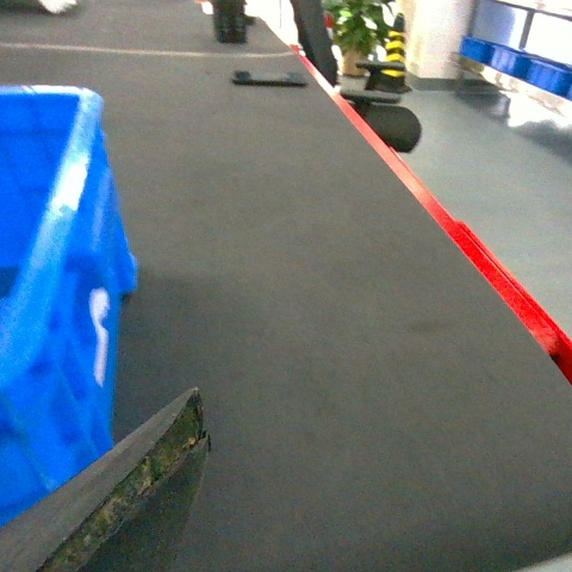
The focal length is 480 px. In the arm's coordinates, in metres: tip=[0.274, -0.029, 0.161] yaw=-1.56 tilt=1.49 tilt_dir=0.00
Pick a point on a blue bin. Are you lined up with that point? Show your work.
Blue bin: pixel (49, 259)
Spot straight below the gripper: below the picture
Offset right in the picture ≈ -0.153 m
Offset up in the picture ≈ 0.122 m
Picture right, in the arm's axes = (cos(yaw), sin(yaw)) = (cos(-1.56), sin(-1.56)) = (0.011, -1.000)
Picture up, in the arm's axes = (-sin(yaw), cos(yaw)) = (1.000, 0.011)
Move = offset right × picture right + offset up × picture up = -0.153 × (0.011, -1.000) + 0.122 × (1.000, 0.011) = (0.120, 0.154) m
Goal = tip + move = (0.274, -0.029) + (0.120, 0.154) = (0.394, 0.125) m
Length of the move = √(0.120² + 0.154²) = 0.195 m
Lined up (within 0.02 m)? 0.195 ≥ 0.02, so no
